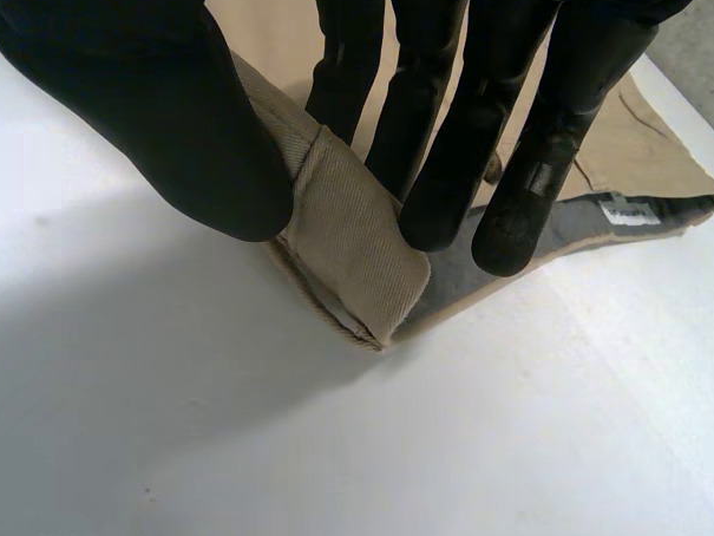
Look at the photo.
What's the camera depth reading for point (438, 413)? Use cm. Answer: 16 cm.
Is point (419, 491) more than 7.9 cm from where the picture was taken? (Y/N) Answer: Y.
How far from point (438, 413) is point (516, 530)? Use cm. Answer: 4 cm.
